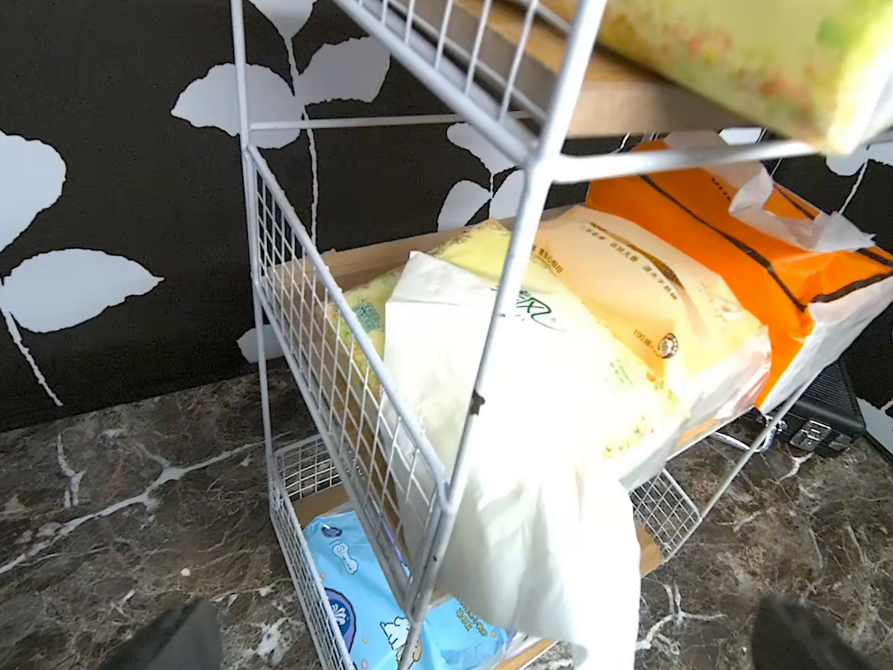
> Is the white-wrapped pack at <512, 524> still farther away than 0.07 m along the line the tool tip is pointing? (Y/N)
N
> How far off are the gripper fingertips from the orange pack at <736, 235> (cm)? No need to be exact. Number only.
24
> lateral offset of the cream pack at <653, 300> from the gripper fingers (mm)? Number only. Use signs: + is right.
71
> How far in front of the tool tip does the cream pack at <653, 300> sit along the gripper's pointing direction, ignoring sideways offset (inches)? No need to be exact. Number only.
6
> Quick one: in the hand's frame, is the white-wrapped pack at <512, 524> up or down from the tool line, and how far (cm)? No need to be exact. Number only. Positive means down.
3
